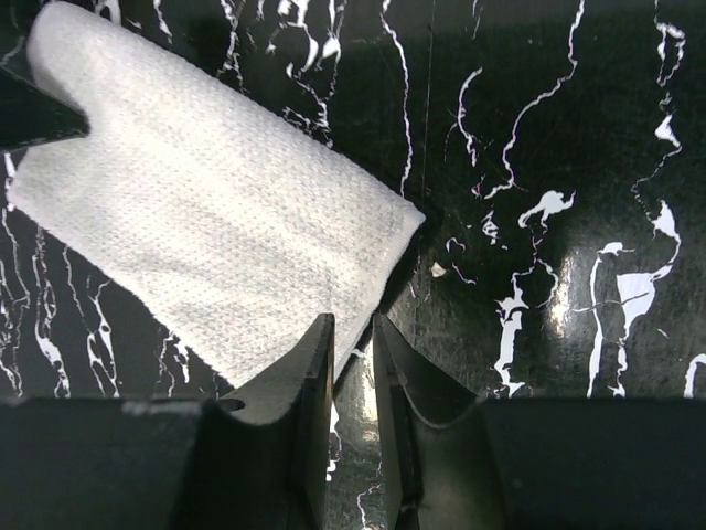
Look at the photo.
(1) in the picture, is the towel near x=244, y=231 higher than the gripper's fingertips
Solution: yes
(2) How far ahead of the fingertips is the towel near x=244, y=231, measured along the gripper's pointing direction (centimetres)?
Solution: 7.4
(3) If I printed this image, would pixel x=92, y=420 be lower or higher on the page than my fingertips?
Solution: lower
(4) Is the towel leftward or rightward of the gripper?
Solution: left
